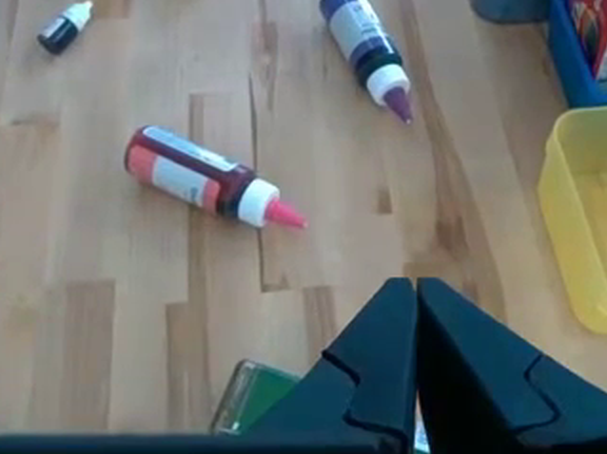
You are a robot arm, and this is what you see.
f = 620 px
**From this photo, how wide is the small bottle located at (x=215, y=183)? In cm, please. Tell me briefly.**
Something like 3.2 cm.

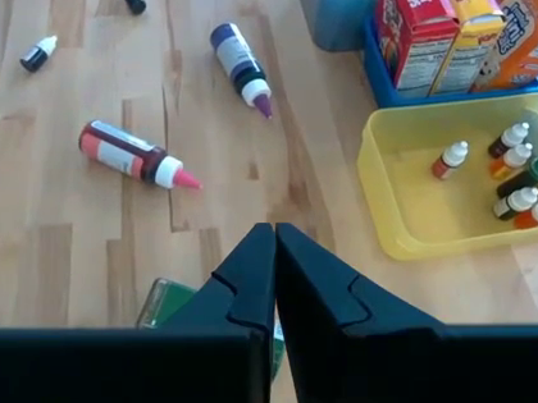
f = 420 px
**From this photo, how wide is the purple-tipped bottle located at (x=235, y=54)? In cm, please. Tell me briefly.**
Something like 3.1 cm.

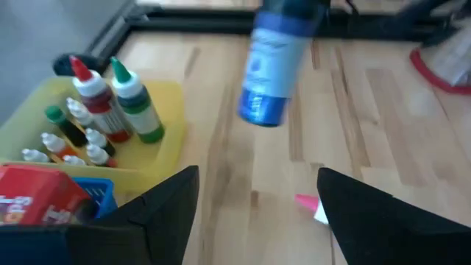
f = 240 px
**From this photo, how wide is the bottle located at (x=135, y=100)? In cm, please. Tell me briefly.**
Something like 3.3 cm.

